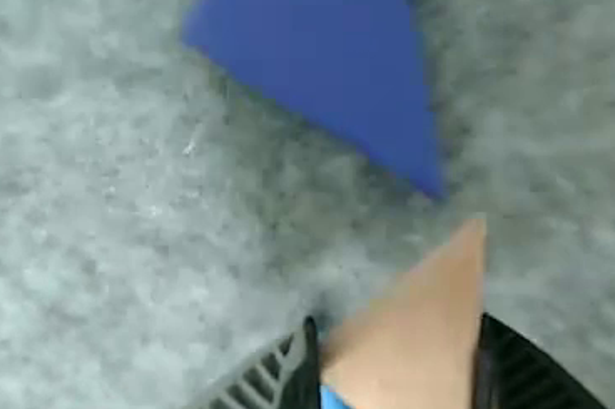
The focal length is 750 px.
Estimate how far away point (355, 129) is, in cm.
12.1
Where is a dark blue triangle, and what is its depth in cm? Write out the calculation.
Pixel: (331, 14)
Endpoints: (196, 48), (412, 12)
Size in the image = sqrt((412 - 196)^2 + (48 - 12)^2) = 219 px
Real size ≈ 3.3 cm
Distance from the camera = focal length * real size / size in the image = 750 * 3.3 / 219 = 11.3 cm
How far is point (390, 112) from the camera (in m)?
0.12
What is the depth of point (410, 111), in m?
0.12
